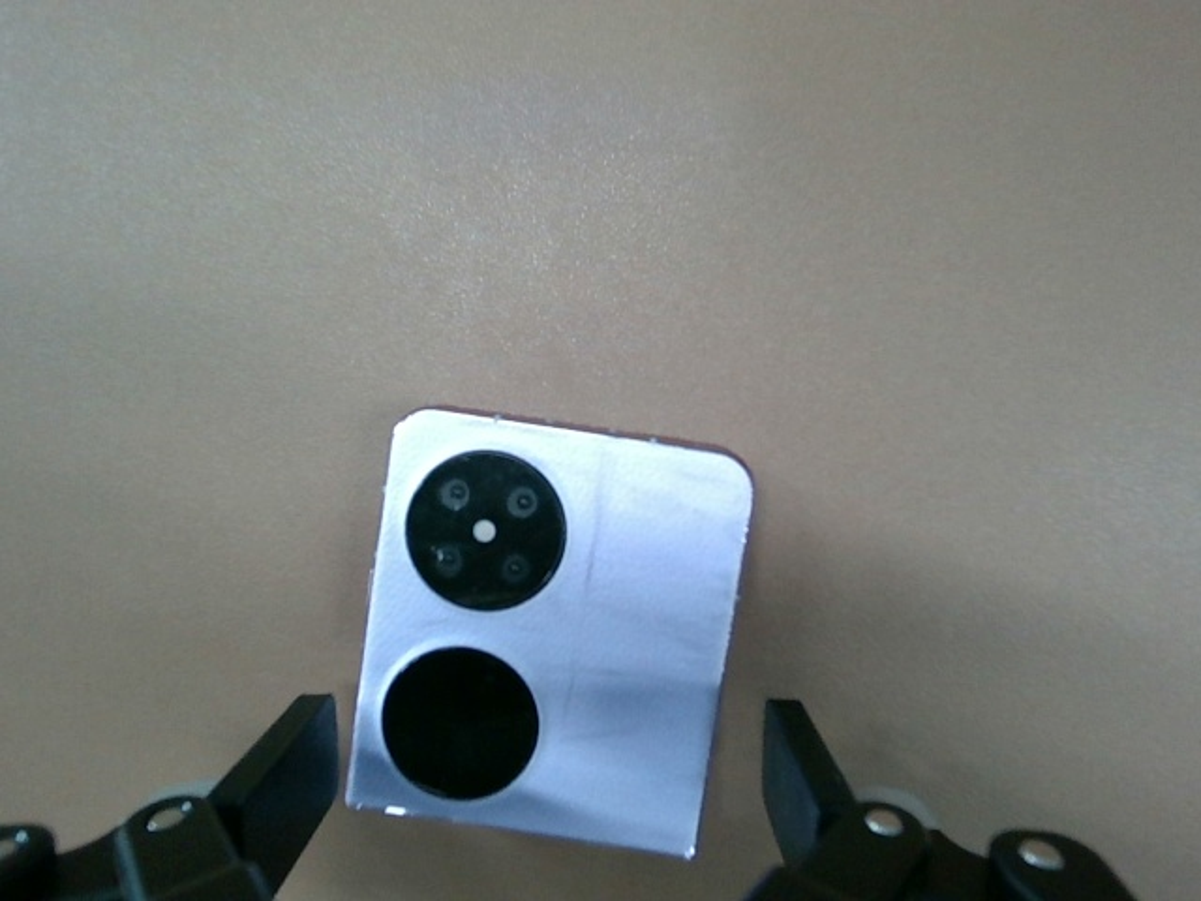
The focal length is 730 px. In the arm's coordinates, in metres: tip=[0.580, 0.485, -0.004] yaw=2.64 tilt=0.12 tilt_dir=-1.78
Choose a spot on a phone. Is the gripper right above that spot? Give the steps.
Phone: pixel (548, 633)
Going straight down, the gripper lands at: (557, 718)
Offset right in the picture ≈ 0.000 m
Offset up in the picture ≈ 0.023 m
Picture right, in the arm's axes = (cos(yaw), sin(yaw)) = (cos(2.64), sin(2.64)) = (-0.877, 0.481)
Picture up, in the arm's axes = (-sin(yaw), cos(yaw)) = (-0.481, -0.877)
Move = offset right * picture right + offset up * picture up = 0.000 * (-0.877, 0.481) + 0.023 * (-0.481, -0.877) = (-0.011, -0.020) m
New position = tip + move = (0.580, 0.485) + (-0.011, -0.020) = (0.569, 0.465) m
Distance to move = sqrt((-0.011)^2 + (-0.020)^2) = 0.023 m
Lined up (within 0.02 m)? 0.023 >= 0.02, so no
